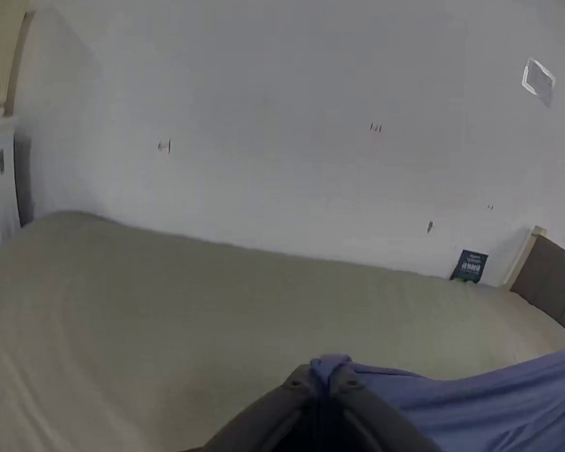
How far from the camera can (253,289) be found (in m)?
0.67

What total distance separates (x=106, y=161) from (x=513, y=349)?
1.44m

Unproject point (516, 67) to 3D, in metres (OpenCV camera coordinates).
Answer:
(0.874, -0.669, 0.695)

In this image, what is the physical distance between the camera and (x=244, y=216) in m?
0.91

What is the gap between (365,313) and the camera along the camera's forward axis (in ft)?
2.13

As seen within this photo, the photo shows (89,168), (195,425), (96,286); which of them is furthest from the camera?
(89,168)

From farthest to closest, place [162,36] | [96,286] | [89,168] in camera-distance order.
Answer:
[89,168]
[162,36]
[96,286]

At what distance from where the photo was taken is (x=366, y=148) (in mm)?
837

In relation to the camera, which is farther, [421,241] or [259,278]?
[421,241]

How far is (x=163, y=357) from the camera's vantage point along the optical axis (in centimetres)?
40.8

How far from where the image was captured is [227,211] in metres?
0.90

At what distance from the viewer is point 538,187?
87.9 centimetres

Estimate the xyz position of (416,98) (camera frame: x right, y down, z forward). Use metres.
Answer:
(0.420, -0.432, 0.773)

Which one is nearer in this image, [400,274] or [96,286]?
[96,286]

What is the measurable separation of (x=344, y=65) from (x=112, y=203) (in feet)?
2.92

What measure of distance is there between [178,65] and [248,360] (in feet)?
2.70

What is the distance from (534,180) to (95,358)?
1586 millimetres

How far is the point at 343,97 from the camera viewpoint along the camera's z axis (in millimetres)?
776

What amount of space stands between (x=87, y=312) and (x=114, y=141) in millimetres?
593

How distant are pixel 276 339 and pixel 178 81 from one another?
2.536 feet

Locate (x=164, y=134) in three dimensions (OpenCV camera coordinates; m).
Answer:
(-0.378, -0.291, 0.804)

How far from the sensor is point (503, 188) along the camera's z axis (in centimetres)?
88.8

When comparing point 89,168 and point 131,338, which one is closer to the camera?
point 131,338
